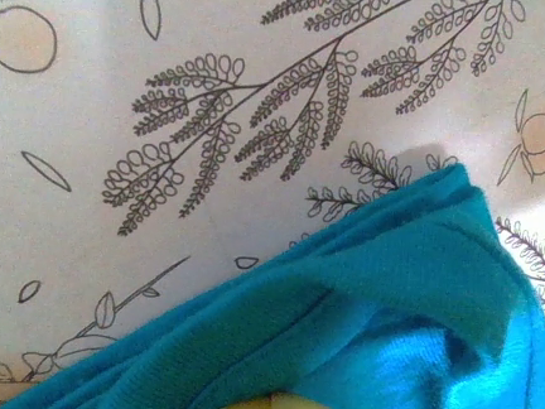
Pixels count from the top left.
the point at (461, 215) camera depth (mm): 87
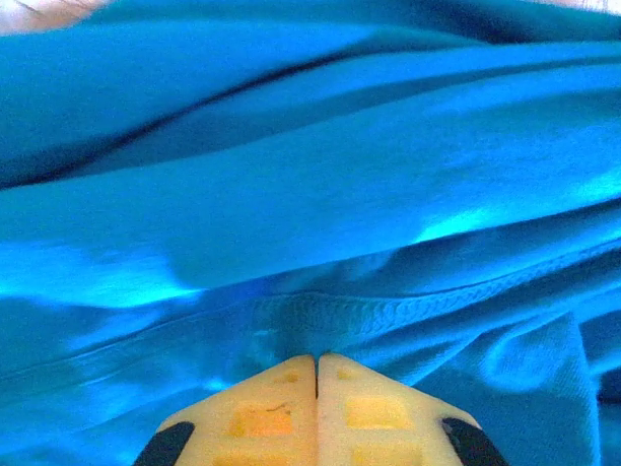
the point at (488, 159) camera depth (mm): 90
